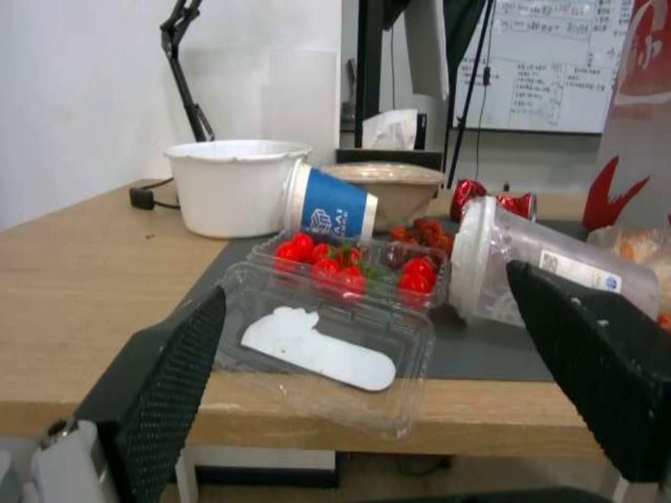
bag position in the image = [640, 118]
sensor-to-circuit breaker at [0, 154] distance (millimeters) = Can't see any circuit breaker.
